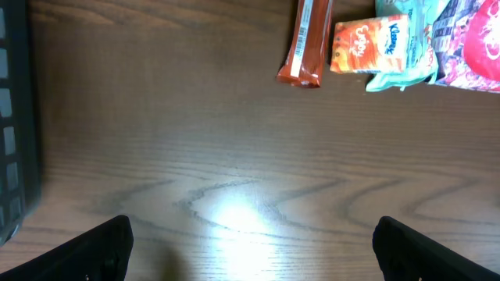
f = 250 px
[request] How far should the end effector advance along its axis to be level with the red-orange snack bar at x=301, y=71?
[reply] 22 cm
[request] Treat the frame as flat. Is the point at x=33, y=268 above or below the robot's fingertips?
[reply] below
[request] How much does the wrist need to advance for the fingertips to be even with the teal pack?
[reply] 22 cm
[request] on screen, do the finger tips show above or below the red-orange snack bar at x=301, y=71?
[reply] below
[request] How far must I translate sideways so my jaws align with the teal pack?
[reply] right by 17 cm
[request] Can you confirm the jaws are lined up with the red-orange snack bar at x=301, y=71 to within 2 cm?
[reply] no
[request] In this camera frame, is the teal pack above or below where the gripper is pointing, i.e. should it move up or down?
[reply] up
